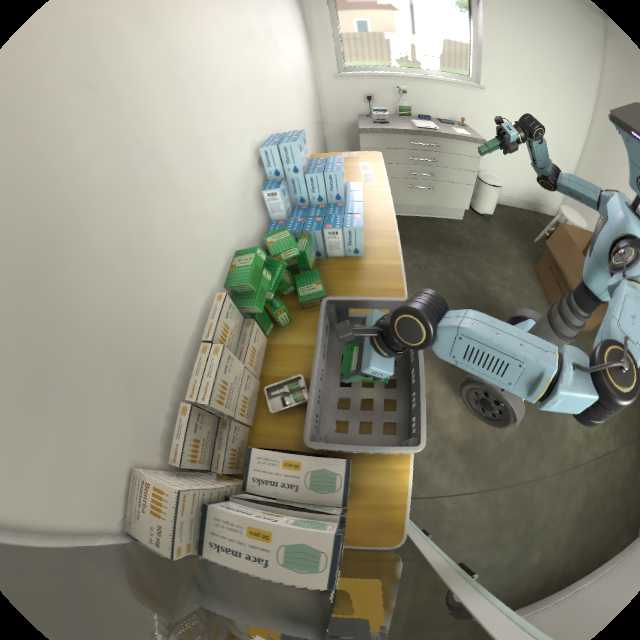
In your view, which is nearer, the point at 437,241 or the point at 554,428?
the point at 554,428

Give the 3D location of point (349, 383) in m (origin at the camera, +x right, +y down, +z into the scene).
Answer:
(0.062, 0.134, 0.521)

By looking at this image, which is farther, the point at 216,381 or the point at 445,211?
the point at 445,211

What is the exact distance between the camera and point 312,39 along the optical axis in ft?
3.348

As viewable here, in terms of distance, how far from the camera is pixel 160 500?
215 mm

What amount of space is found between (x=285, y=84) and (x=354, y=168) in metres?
0.522

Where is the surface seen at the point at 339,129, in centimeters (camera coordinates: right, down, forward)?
(16.5, -160.7, 170.8)

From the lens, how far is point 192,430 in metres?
0.339

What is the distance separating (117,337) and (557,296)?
2144 mm

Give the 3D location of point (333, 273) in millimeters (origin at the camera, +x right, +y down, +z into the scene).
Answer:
(37, -129, 691)

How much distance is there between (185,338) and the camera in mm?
396

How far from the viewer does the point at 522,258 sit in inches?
61.48

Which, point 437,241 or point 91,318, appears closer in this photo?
point 91,318

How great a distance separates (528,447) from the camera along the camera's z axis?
0.901m

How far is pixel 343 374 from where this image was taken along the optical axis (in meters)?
0.488

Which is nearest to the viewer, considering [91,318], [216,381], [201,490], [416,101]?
[91,318]

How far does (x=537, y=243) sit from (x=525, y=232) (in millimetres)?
161

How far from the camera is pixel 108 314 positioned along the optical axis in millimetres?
235

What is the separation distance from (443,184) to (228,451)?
6.747 feet

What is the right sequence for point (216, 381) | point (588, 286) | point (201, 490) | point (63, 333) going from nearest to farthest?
point (63, 333), point (201, 490), point (216, 381), point (588, 286)

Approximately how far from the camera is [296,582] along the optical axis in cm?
18.9

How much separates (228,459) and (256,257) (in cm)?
40.3

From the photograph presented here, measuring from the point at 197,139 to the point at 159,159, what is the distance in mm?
122
